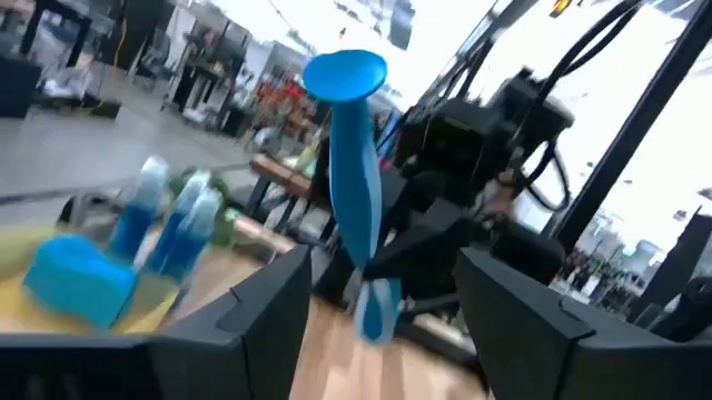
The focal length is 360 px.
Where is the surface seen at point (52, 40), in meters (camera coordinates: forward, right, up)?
(3.344, -2.869, 1.522)

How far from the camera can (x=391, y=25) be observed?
16.074ft

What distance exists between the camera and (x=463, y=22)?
14.613 ft

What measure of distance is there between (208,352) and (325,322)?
25.83 inches

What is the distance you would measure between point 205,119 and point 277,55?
1490 mm

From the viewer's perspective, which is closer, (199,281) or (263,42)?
(199,281)

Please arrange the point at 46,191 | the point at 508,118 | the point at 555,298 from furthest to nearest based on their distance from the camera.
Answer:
1. the point at 46,191
2. the point at 508,118
3. the point at 555,298

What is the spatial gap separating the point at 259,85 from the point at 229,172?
1833mm

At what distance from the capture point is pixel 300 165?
6.749ft

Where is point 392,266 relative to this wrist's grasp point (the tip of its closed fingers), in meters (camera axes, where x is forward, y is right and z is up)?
(0.106, 0.010, -0.019)

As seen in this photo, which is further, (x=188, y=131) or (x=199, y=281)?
(x=188, y=131)

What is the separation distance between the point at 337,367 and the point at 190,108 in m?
5.756

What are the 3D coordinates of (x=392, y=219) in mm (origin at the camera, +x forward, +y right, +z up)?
(264, 25, -12)

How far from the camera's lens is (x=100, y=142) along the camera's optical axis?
3247 mm

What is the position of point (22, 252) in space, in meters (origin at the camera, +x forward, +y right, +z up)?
(0.412, -0.388, -0.058)

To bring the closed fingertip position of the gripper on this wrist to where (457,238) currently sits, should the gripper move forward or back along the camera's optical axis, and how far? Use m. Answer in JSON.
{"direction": "forward", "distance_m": 0.127}

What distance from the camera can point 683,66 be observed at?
65.2cm

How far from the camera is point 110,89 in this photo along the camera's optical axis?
4.665 meters

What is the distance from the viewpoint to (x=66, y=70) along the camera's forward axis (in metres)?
3.554

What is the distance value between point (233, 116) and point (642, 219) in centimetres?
535.9

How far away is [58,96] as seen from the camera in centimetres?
336.5

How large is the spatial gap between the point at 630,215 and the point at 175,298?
4195 millimetres

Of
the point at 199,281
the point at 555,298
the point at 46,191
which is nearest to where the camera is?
the point at 555,298

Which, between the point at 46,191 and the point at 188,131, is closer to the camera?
the point at 46,191

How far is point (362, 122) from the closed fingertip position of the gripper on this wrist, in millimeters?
67

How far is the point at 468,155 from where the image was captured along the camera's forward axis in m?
0.254

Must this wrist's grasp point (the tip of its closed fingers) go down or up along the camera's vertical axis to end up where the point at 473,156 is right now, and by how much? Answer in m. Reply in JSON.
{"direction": "up", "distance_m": 0.052}
